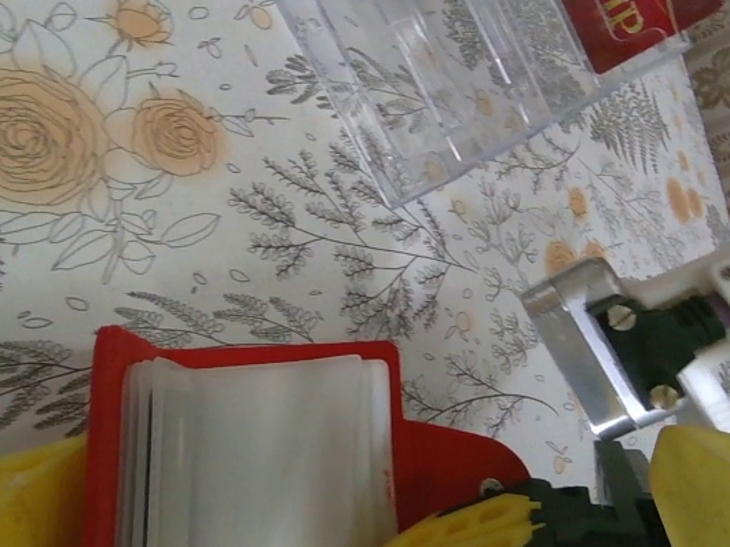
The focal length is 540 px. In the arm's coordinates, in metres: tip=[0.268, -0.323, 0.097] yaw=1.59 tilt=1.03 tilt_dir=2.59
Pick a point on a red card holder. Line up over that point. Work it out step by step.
Red card holder: pixel (443, 463)
Spot straight below the gripper: (207, 459)
Gap right in the image ≈ 0.082 m
Gap up in the image ≈ -0.003 m
Image right, in the arm's axes = (cos(yaw), sin(yaw)) = (cos(1.59), sin(1.59)) = (-0.019, 1.000)
Image up, in the arm's axes = (-sin(yaw), cos(yaw)) = (-1.000, -0.019)
Move = gap right × image right + gap up × image up = 0.082 × (-0.019, 1.000) + (-0.003) × (-1.000, -0.019) = (0.001, 0.082) m
New position = tip + move = (0.268, -0.323) + (0.001, 0.082) = (0.269, -0.241) m
Length of the move = √(0.001² + 0.082²) = 0.082 m
Lined up before the move (within 0.02 m)? 0.082 ≥ 0.02, so no
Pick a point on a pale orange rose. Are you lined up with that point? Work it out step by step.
Pale orange rose: pixel (21, 138)
Spot straight below the gripper: (207, 459)
Gap right in the image ≈ -0.058 m
Gap up in the image ≈ 0.080 m
Image right, in the arm's axes = (cos(yaw), sin(yaw)) = (cos(1.59), sin(1.59)) = (-0.019, 1.000)
Image up, in the arm's axes = (-sin(yaw), cos(yaw)) = (-1.000, -0.019)
Move = gap right × image right + gap up × image up = -0.058 × (-0.019, 1.000) + 0.080 × (-1.000, -0.019) = (-0.079, -0.060) m
New position = tip + move = (0.268, -0.323) + (-0.079, -0.060) = (0.189, -0.383) m
Length of the move = √((-0.079)² + (-0.060)²) = 0.099 m
Lined up (within 0.02 m)? 0.099 ≥ 0.02, so no
